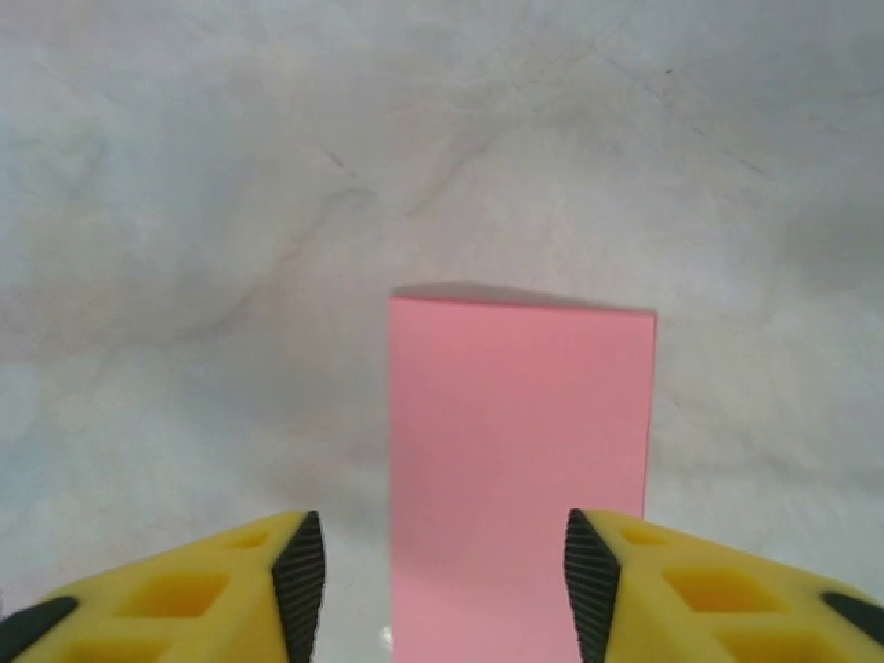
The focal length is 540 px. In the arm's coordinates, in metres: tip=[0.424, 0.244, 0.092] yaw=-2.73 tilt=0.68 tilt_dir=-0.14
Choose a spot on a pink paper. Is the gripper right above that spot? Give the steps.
Pink paper: pixel (520, 404)
Where the gripper would land: (603, 420)
Error right in the image ≈ -0.028 m
Error up in the image ≈ 0.001 m
Image right, in the arm's axes = (cos(yaw), sin(yaw)) = (cos(-2.73), sin(-2.73)) = (-0.916, -0.400)
Image up, in the arm's axes = (-sin(yaw), cos(yaw)) = (0.400, -0.916)
Move = error right * image right + error up * image up = -0.028 * (-0.916, -0.400) + 0.001 * (0.400, -0.916) = (0.026, 0.010) m
Goal = tip + move = (0.424, 0.244) + (0.026, 0.010) = (0.450, 0.254) m
Distance to move = sqrt(0.026^2 + 0.010^2) = 0.028 m
Lined up (within 0.02 m)? 0.028 >= 0.02, so no
